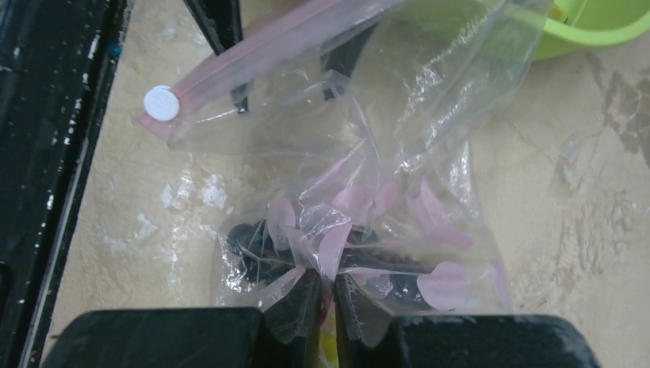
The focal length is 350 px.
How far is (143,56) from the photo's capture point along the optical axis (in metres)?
0.258

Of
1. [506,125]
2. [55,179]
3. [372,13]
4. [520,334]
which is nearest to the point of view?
[520,334]

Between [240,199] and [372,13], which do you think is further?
[240,199]

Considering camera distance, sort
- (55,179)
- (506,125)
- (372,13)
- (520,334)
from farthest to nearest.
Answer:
(506,125) → (55,179) → (372,13) → (520,334)

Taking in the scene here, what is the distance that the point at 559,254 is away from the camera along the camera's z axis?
0.865 ft

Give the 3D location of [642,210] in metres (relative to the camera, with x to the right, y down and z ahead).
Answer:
(0.261, 0.022, 0.273)

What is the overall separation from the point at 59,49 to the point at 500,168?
1.111ft

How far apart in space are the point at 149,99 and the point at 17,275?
0.169m

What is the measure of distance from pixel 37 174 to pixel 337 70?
0.217 metres

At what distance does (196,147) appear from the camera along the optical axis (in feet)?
0.826

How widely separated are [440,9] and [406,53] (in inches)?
1.60

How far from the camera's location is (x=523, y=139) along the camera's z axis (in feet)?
0.892

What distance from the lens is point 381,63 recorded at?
26.7 centimetres

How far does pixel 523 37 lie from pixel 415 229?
0.467 ft

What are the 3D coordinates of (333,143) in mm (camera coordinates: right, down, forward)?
(6, -29, 251)

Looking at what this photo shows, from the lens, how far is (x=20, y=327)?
0.228 metres

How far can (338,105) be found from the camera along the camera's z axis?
253mm

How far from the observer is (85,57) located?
0.251 metres

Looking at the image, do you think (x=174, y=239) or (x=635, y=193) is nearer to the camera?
(x=174, y=239)

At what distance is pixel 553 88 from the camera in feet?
0.915

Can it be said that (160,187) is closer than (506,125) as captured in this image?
Yes

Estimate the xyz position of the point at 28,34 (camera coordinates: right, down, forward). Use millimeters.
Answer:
(-209, -105, 247)

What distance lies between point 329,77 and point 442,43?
11.7 centimetres
